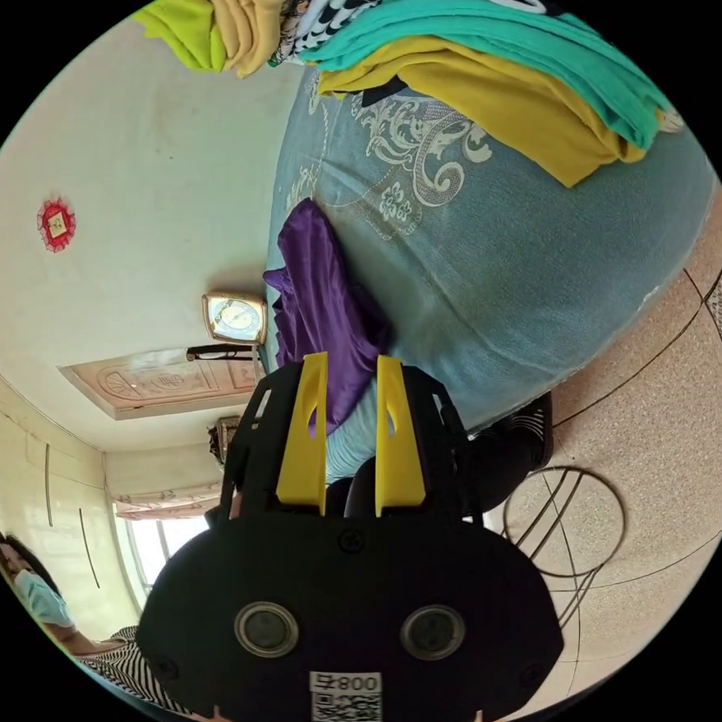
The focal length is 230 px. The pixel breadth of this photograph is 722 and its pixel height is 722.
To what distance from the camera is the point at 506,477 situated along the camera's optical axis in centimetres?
37.0

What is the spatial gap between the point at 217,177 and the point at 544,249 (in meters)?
1.089

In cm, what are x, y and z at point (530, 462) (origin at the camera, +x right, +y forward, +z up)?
(40.3, 42.8, -23.9)

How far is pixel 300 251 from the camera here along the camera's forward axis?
0.420m

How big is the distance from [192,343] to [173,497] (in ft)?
8.120

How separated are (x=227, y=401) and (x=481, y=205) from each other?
102.74 inches

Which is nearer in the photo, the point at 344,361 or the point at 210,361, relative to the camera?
the point at 344,361

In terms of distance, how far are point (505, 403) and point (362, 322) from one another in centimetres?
14.7

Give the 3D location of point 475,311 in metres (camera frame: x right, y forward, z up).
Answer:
(0.072, 0.131, 0.031)

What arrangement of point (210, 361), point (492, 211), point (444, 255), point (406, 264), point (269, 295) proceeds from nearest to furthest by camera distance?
point (492, 211) → point (444, 255) → point (406, 264) → point (269, 295) → point (210, 361)

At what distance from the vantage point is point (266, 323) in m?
1.244

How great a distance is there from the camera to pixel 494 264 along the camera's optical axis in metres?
0.114

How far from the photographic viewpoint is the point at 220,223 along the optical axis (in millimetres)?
802

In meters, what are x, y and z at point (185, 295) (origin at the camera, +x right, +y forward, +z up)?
(-0.962, 1.010, 0.362)

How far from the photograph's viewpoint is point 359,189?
0.239 meters

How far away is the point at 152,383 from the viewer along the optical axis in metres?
1.534

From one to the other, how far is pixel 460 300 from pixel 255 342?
4.696ft

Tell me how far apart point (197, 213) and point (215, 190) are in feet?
0.426

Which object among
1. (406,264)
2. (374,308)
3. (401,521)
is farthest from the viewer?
(374,308)

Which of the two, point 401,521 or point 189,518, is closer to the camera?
point 401,521

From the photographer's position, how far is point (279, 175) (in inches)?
26.05

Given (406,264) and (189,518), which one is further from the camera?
(189,518)

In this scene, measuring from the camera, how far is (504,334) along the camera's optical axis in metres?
0.124
